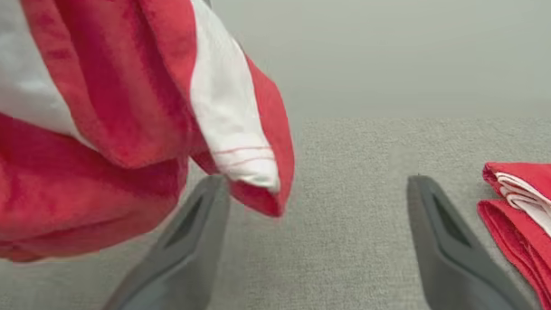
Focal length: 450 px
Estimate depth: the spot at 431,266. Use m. 0.087 metres
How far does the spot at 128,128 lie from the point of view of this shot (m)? 0.156 metres
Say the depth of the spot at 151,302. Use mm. 74 millimetres
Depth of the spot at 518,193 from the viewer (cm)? 29.4 centimetres
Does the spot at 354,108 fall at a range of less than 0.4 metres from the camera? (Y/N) N
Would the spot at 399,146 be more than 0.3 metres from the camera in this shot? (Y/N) Y
